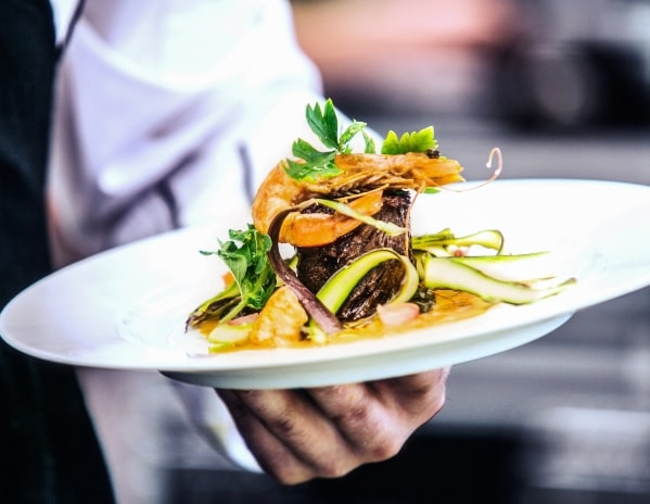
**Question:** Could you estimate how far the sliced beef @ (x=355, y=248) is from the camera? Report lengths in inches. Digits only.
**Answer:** 23.8

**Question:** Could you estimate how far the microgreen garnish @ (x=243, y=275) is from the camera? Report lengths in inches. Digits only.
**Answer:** 23.0

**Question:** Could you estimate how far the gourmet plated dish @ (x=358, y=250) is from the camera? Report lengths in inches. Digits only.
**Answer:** 23.8

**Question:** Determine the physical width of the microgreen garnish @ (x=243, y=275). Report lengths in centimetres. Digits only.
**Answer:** 3.6

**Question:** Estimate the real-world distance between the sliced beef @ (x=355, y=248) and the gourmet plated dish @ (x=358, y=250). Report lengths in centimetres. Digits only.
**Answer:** 0.2

